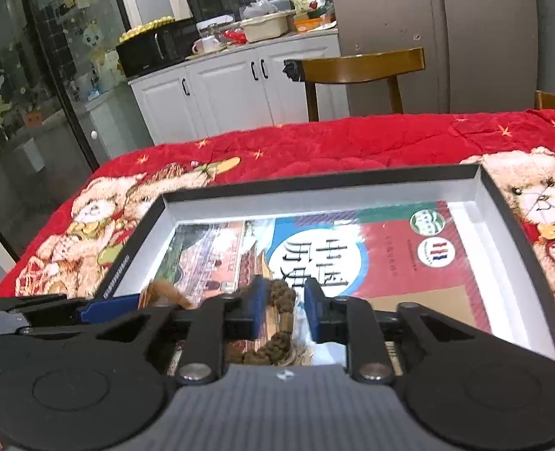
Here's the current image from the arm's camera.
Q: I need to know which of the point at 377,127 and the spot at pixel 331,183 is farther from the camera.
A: I think the point at 377,127.
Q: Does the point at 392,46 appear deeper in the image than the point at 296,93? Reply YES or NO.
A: NO
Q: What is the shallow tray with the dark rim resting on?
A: It is resting on a red patterned cloth.
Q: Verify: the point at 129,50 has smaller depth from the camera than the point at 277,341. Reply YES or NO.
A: NO
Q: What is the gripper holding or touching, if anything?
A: It seems to be at a brown, twisted, fuzzy-looking item between its fingers.
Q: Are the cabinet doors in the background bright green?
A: No, they are white.
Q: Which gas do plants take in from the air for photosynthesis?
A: Carbon dioxide
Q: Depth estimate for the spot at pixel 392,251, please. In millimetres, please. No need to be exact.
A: Around 225 millimetres.
